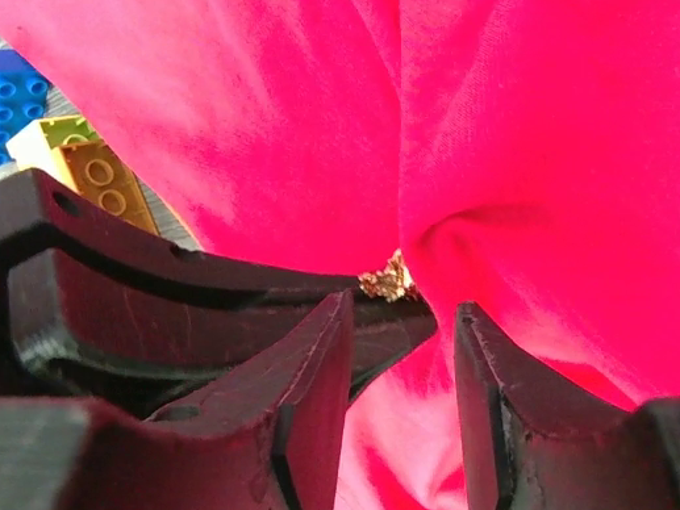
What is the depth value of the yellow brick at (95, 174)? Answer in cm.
approx. 30 centimeters

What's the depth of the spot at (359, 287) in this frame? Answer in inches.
approx. 7 inches

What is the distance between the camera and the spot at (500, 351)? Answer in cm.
approx. 10 centimeters

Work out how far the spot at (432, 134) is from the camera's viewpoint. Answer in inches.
approx. 7 inches

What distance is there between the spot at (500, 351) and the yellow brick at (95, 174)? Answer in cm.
approx. 25 centimeters

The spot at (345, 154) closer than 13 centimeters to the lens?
no

